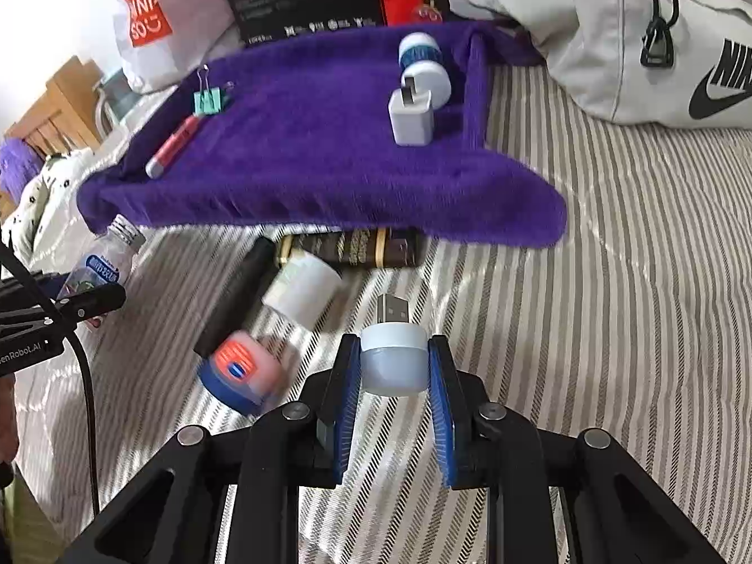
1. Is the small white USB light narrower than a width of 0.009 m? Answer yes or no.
no
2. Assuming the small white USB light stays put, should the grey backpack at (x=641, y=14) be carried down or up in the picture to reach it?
down
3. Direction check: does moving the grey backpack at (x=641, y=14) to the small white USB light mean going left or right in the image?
left
